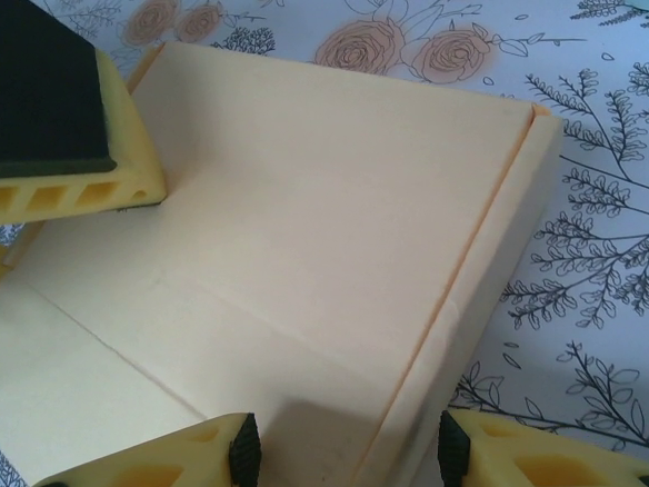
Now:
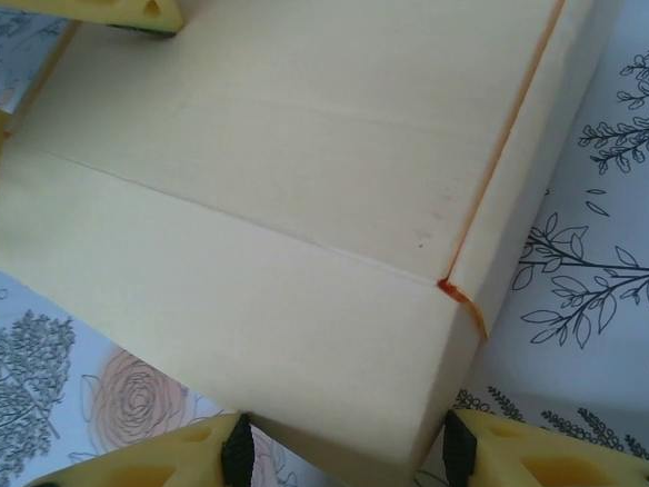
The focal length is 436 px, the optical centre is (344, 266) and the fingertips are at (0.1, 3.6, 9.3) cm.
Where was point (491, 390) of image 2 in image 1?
out of view
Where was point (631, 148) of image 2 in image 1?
[541, 307]
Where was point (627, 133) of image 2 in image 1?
[538, 293]
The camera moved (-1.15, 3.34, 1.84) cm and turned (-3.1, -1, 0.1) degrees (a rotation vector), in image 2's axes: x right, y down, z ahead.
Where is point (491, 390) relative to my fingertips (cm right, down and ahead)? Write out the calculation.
In image 1: out of view, so can't triangulate
Estimated depth ≈ 9.9 cm
Right of the camera = (x - centre x) * depth / focal length = (491 - 344) * 9.9 / 436 = 3.3 cm
Down from the camera = (y - centre y) * depth / focal length = (390 - 266) * 9.9 / 436 = 2.8 cm
From the fingertips = (right, down, depth) - fingertips = (3.3, 2.8, 9.9) - (0.1, 3.6, 9.3) = (3.2, -0.8, 0.6) cm
Between the fingers? maybe
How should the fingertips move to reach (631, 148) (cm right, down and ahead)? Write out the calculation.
In image 1: (541, 307)
Lens distortion: small
Corrected for the turn = (541, 307) rotated by (3.1, 1, -0.1) degrees = (550, 283)
Parallax in y = 283 - 148 = 135 px
Pixels from centre = 283 - 266 = 17 px
Depth = (focal length * move down - pixels from centre * move ahead) / parallax = (436 * 3.34 - 17 * 1.84) / 135 = (1456.24 - 31.28) / 135 = 1424.96 / 135 = 10.6 cm
Right of the camera = (x - centre x) * depth / focal length = (631 - 344) * 10.6 / 436 = 7.0 cm
Down from the camera = (y - centre y) * depth / focal length = (148 - 266) * 10.6 / 436 = -2.9 cm
From the fingertips = (right, down, depth) - fingertips = (7.0, -2.9, 10.6) - (0.1, 3.6, 9.3) = (6.9, -6.5, 1.3) cm
Between the fingers? no
